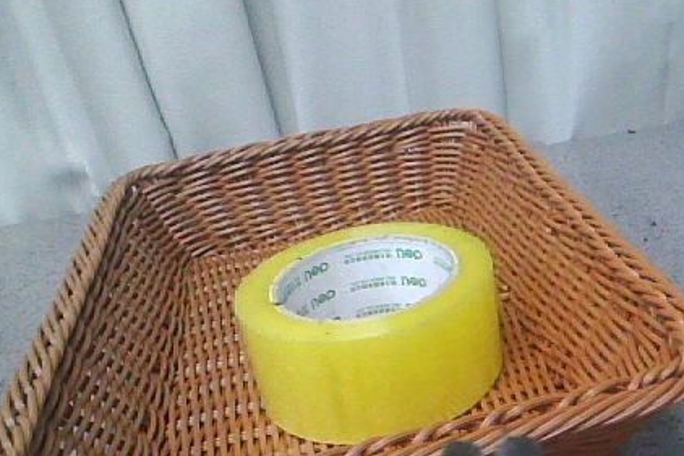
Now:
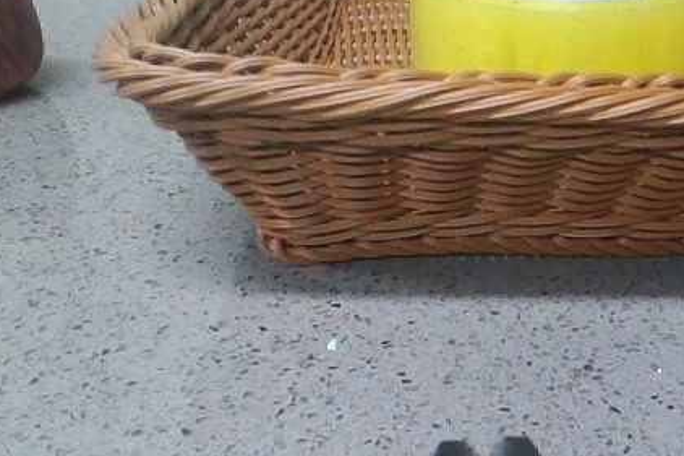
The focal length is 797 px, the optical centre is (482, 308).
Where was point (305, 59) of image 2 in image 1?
[157, 367]
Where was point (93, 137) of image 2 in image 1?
out of view
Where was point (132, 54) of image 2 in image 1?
out of view
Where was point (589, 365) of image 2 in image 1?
out of view
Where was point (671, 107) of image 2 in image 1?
hidden
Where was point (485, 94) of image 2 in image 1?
out of view
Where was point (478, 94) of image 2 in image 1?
out of view
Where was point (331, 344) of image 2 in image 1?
out of view
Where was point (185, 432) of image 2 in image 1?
out of view
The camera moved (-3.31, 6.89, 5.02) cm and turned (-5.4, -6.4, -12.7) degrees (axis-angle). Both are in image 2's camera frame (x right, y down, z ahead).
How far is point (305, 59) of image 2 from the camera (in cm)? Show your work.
In image 1: (157, 367)
Lens distortion: small
Without the rotation = (157, 367) rotated by (5.4, 6.4, 12.7) degrees = (259, 231)
Parallax in y = 231 - 59 = 172 px
Pixels from centre = 231 - 308 = -77 px
Depth = (focal length * move down - pixels from centre * move ahead) / parallax = (797 * 6.89 - (-77) * 5.02) / 172 = (5491.33 - (-386.54)) / 172 = 5877.87 / 172 = 34.2 cm
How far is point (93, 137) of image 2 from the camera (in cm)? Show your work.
In image 1: out of view, so can't triangulate
Depth ≈ 32.1 cm
